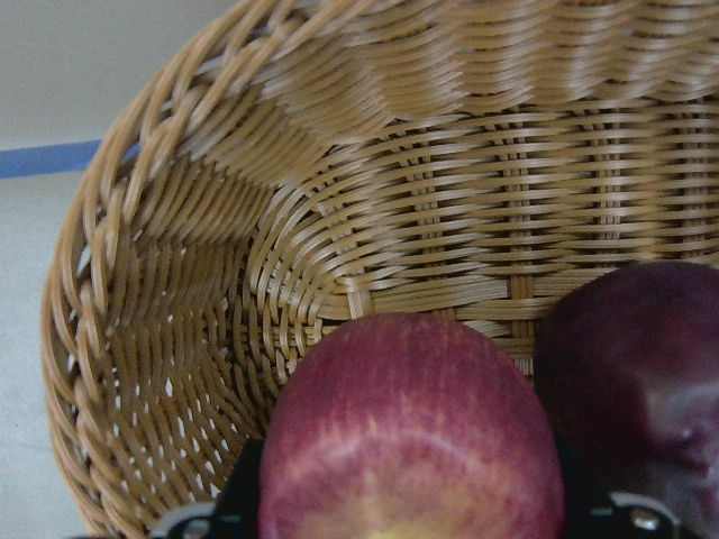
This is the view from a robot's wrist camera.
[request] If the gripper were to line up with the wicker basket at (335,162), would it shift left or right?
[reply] Left, no doubt.
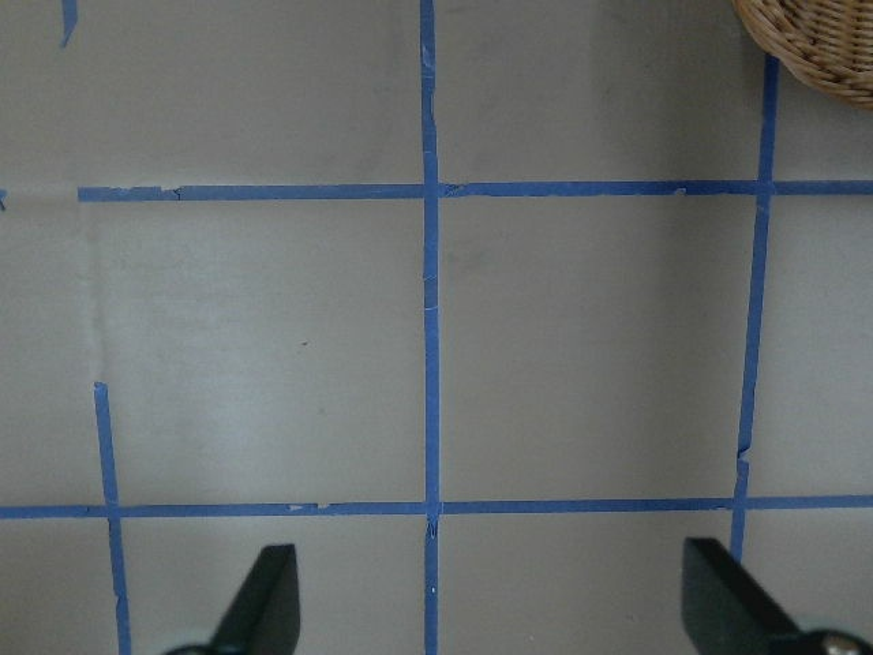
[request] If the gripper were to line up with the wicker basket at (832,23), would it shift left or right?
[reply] Right, no doubt.
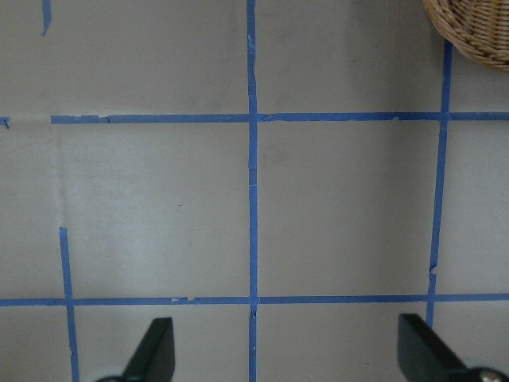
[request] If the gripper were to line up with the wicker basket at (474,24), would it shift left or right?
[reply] Right, no doubt.
